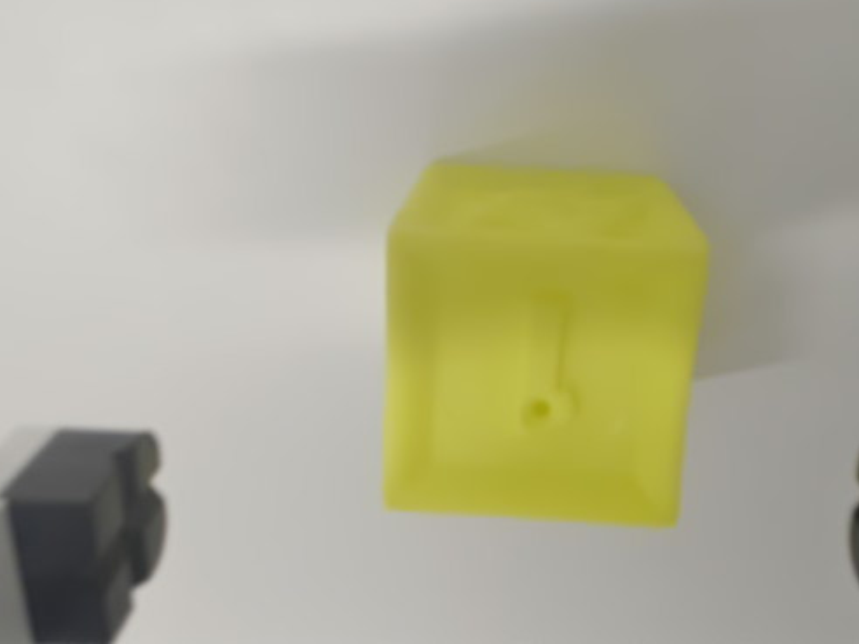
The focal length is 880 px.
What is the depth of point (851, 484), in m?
0.22
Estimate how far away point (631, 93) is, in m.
0.19
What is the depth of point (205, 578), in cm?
22.9
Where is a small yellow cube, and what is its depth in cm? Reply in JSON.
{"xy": [547, 287], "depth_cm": 15.2}
